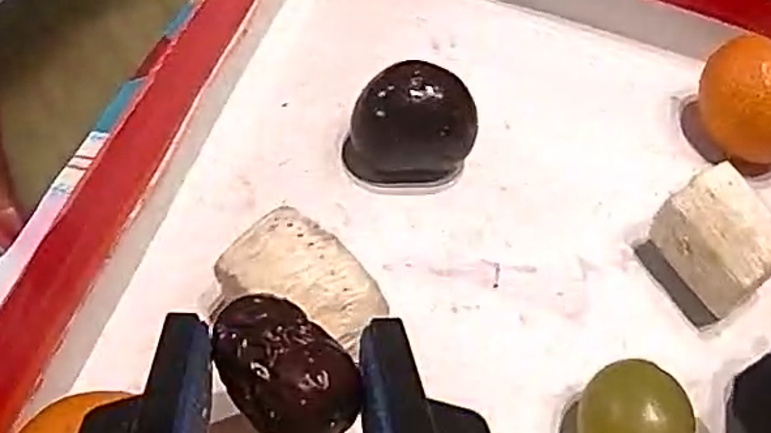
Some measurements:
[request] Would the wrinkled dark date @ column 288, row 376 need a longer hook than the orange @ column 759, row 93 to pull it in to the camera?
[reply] no
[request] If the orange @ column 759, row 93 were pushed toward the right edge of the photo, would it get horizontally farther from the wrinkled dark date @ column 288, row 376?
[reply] yes
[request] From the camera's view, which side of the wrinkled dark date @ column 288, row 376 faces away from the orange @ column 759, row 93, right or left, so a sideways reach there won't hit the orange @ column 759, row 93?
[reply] left
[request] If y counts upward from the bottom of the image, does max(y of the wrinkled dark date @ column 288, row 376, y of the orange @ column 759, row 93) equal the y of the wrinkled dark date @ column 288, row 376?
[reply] no
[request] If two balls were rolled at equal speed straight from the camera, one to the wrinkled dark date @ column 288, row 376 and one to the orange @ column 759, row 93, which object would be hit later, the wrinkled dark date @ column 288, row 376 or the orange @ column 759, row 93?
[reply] the orange
